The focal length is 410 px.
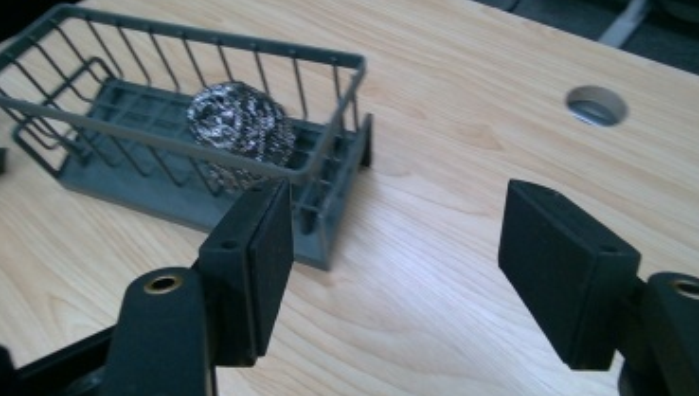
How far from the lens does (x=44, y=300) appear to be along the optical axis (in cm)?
28.0

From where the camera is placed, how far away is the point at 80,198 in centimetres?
32.7

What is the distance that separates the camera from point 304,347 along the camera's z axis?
24.8cm

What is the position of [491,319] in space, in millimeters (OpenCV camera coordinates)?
(87, 74, 248)

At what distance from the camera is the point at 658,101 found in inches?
13.23

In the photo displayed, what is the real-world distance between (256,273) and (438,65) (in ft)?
1.15

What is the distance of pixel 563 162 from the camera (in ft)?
1.01

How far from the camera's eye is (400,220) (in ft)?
0.96

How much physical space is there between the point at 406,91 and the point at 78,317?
0.30m

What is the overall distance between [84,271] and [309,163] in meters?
0.20

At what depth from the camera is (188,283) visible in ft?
0.22

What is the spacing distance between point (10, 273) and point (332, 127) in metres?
0.26

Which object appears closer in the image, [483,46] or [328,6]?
[483,46]

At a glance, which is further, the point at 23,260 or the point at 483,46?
the point at 483,46

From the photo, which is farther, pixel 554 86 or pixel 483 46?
pixel 483 46

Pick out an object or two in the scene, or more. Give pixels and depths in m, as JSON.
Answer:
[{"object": "basket", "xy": [76, 171], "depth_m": 0.321}]

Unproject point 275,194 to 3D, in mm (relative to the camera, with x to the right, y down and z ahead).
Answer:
(-17, -1, 94)

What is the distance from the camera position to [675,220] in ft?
0.90
